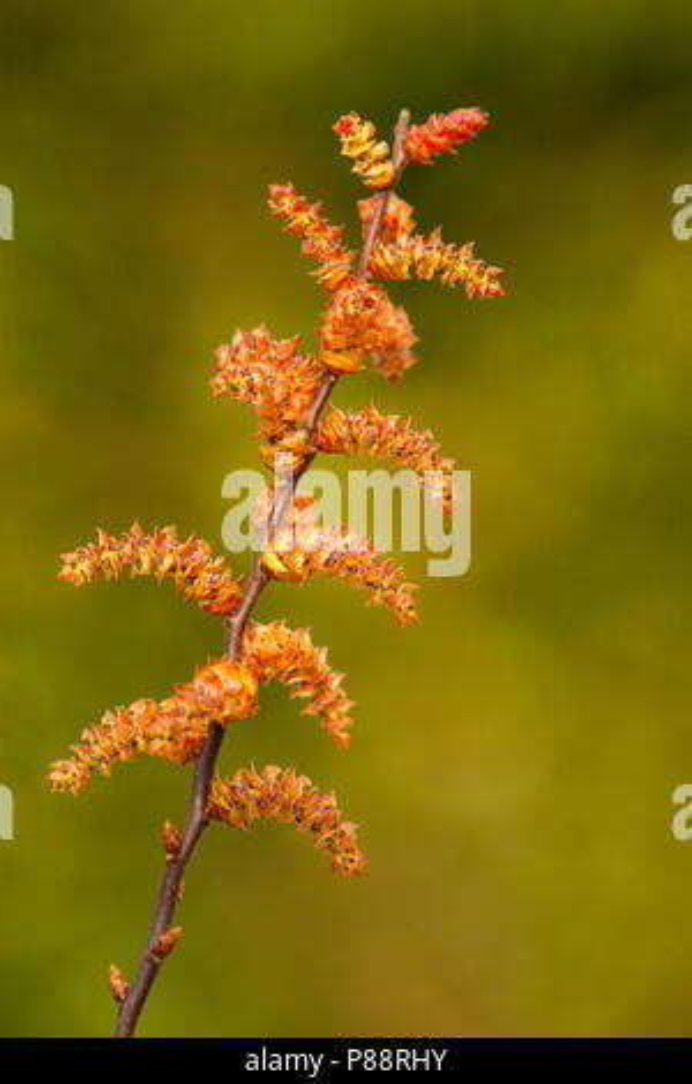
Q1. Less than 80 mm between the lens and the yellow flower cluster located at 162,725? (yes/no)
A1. No

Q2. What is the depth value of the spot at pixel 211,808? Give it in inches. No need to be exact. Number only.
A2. 5

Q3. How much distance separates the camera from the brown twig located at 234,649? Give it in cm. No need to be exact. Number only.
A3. 12

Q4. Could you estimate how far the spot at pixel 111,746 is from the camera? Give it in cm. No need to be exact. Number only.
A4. 12

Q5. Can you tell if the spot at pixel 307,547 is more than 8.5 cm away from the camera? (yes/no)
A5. Yes

